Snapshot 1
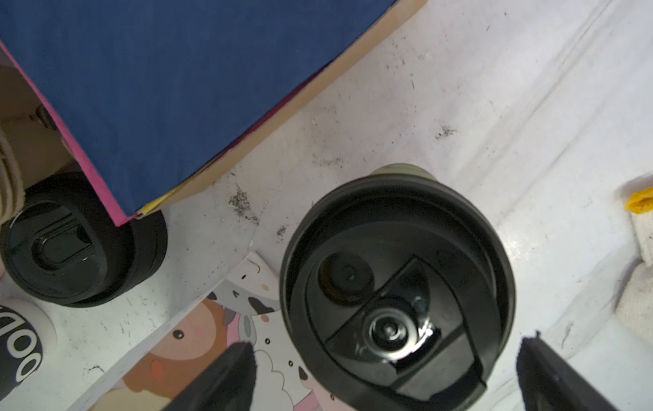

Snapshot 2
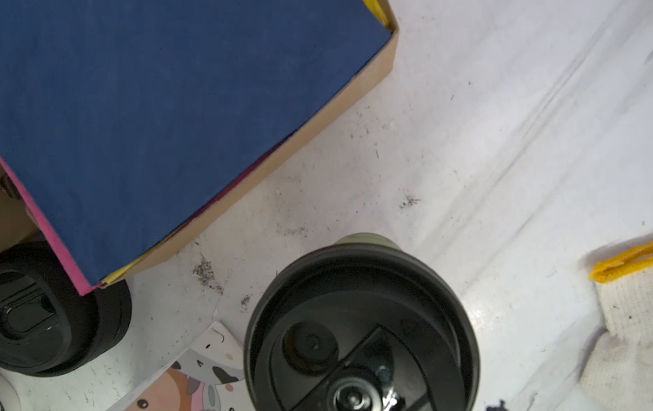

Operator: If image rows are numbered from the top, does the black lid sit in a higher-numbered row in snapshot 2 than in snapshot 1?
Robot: yes
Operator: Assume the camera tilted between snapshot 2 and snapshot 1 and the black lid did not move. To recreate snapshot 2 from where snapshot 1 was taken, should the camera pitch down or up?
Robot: up
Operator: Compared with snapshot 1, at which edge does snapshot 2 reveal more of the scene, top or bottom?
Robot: top
